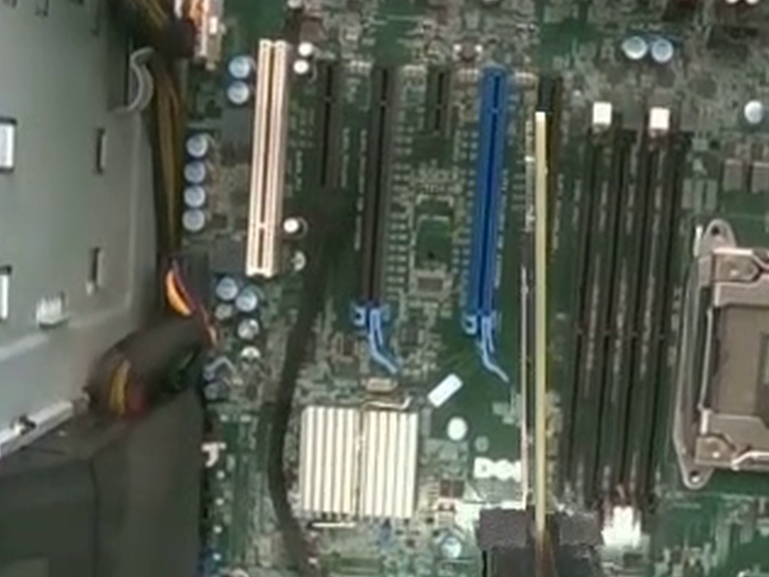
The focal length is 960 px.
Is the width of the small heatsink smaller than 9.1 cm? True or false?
True.
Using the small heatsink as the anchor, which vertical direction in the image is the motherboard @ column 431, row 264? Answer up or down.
Up.
